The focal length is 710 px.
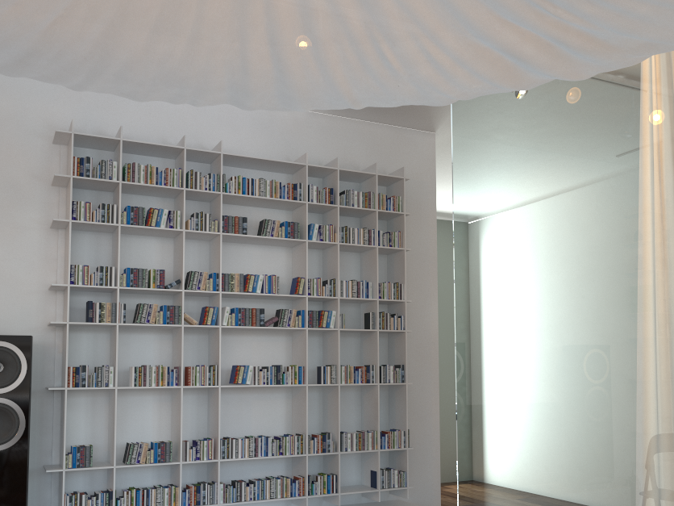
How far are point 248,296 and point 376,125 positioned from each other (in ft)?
4.94

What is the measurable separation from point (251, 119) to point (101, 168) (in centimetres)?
101

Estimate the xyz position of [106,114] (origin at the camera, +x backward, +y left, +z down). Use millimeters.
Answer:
(-4054, 1273, -759)

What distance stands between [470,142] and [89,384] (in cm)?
239

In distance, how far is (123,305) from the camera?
12.2 feet

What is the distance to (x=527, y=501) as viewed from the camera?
5.97 feet

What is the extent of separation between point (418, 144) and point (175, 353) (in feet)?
7.17

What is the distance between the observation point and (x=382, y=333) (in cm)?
459

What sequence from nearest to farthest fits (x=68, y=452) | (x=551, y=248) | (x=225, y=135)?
(x=551, y=248) → (x=68, y=452) → (x=225, y=135)

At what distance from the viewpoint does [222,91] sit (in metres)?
0.84

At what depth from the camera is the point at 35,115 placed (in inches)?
153

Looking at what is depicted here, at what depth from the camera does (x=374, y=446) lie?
4215 millimetres

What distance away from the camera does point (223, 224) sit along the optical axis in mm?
4038

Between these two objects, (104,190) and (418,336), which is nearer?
(104,190)

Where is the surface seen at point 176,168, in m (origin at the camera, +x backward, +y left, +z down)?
(-4.15, 0.91, -0.48)

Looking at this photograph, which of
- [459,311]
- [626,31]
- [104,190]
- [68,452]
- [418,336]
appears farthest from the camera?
[418,336]

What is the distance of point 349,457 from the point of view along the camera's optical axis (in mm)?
4355

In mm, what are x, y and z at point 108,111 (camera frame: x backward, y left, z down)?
(-4063, 1262, -774)

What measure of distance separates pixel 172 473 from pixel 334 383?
104 centimetres

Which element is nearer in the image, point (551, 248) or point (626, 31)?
point (626, 31)

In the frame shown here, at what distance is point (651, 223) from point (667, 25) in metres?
0.97

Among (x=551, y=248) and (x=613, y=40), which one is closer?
(x=613, y=40)

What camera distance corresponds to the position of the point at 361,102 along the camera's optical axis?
0.91 metres
